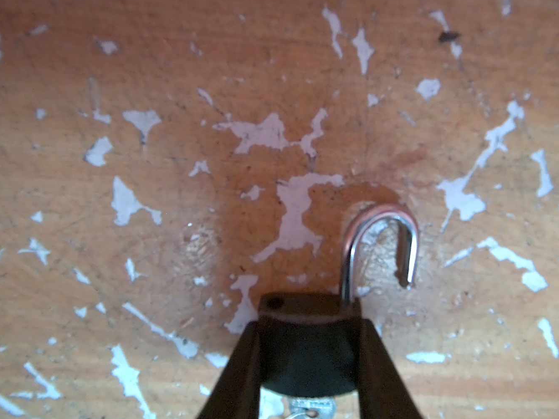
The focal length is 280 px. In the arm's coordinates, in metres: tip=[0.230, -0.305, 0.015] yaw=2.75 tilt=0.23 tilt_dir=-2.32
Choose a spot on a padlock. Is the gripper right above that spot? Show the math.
Padlock: at (306, 368)
Where the gripper would land: (303, 337)
Offset right in the picture ≈ 0.000 m
Offset up in the picture ≈ -0.001 m
Picture right, in the arm's axes = (cos(yaw), sin(yaw)) = (cos(2.75), sin(2.75)) = (-0.924, 0.382)
Picture up, in the arm's axes = (-sin(yaw), cos(yaw)) = (-0.382, -0.924)
Move = offset right × picture right + offset up × picture up = 0.000 × (-0.924, 0.382) + (-0.001) × (-0.382, -0.924) = (0.000, 0.001) m
New position = tip + move = (0.230, -0.305) + (0.000, 0.001) = (0.230, -0.304) m
Length of the move = √(0.000² + 0.001²) = 0.001 m
Lined up (within 0.02 m)? 0.001 < 0.02, so yes
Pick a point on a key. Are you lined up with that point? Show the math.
Key: at (308, 410)
Where the gripper would land: (303, 337)
Offset right in the picture ≈ 0.002 m
Offset up in the picture ≈ -0.034 m
Picture right, in the arm's axes = (cos(yaw), sin(yaw)) = (cos(2.75), sin(2.75)) = (-0.924, 0.382)
Picture up, in the arm's axes = (-sin(yaw), cos(yaw)) = (-0.382, -0.924)
Move = offset right × picture right + offset up × picture up = 0.002 × (-0.924, 0.382) + (-0.034) × (-0.382, -0.924) = (0.011, 0.032) m
New position = tip + move = (0.230, -0.305) + (0.011, 0.032) = (0.241, -0.273) m
Length of the move = √(0.011² + 0.032²) = 0.034 m
Lined up (within 0.02 m)? 0.034 ≥ 0.02, so no
